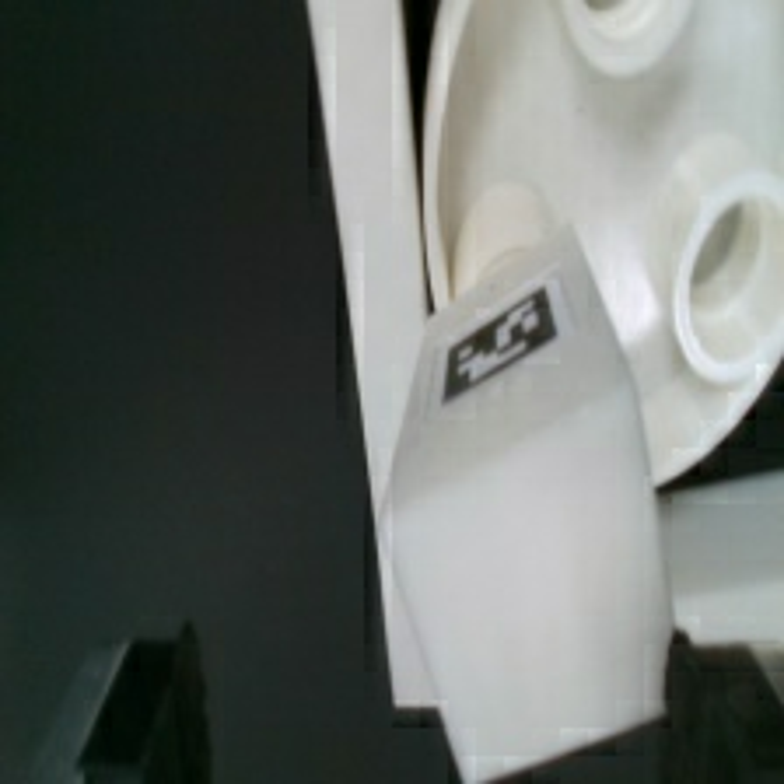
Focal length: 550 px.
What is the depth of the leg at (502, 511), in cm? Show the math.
True span ≈ 3.7 cm
Endpoints: (385, 544), (649, 472)
Span in pixels = √((649 - 385)² + (544 - 472)²) = 274 px
Depth = focal length · true span / span in pixels = 550 · 3.7 / 274 = 7.4 cm
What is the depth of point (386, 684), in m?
0.22
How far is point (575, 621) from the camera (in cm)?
8.1
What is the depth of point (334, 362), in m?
0.18
